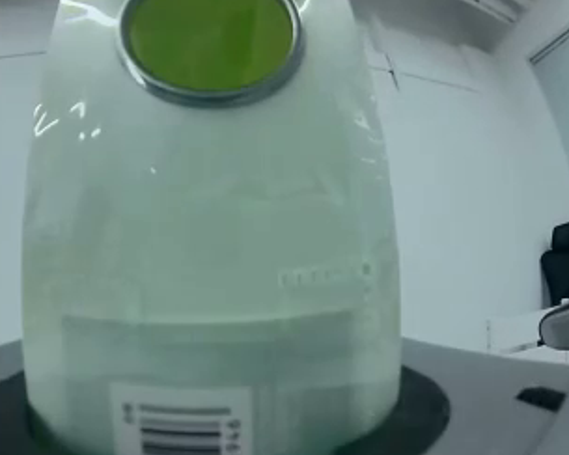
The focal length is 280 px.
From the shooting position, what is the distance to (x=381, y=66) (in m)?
1.58

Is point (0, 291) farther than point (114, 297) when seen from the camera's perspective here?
Yes

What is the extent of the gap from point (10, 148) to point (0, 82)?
0.41 meters

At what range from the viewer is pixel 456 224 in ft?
5.01

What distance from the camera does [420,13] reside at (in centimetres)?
191.6

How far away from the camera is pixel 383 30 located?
5.504ft

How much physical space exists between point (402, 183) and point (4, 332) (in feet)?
6.23

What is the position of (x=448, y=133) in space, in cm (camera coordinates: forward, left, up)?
(165.3, -104.4, 54.4)

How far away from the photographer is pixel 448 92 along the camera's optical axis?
69.26 inches

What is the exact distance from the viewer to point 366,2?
1.70m

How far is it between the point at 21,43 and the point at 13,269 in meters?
1.20

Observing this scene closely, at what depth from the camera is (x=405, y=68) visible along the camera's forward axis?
1.66 m

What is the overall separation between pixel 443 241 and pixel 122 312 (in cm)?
166.3

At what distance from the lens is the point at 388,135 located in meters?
1.47

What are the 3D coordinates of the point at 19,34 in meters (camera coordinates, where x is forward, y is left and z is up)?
(0.855, 1.394, 1.035)

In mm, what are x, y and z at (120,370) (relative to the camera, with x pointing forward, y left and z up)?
(52, 34, -33)

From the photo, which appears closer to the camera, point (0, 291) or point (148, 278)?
point (148, 278)

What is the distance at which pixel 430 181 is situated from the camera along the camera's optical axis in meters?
1.51

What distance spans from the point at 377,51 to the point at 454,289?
57.33 inches

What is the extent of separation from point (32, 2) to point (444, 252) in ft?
9.07
